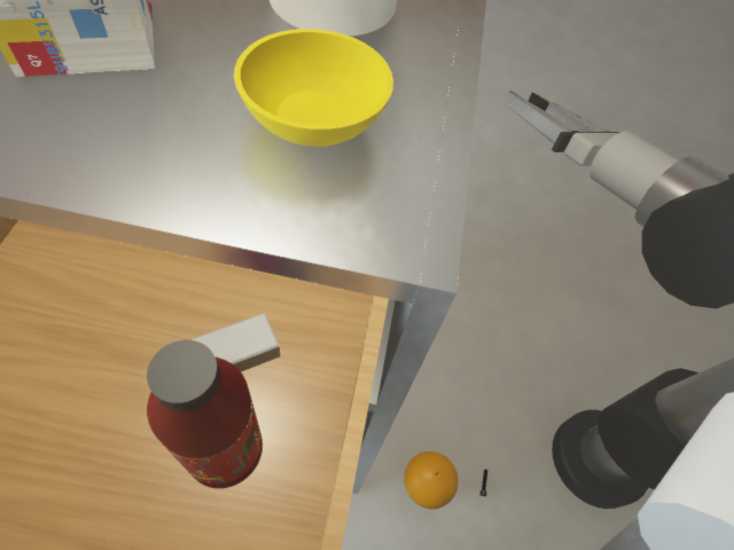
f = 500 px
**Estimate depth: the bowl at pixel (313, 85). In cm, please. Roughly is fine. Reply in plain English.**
29 cm from the camera.

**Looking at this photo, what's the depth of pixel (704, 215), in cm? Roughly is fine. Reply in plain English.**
About 40 cm.

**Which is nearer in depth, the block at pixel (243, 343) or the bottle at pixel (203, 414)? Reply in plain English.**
The bottle, it seems.

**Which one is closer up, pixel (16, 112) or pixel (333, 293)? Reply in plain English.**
Should be pixel (16, 112).

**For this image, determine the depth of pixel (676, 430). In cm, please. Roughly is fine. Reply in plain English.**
That's 52 cm.

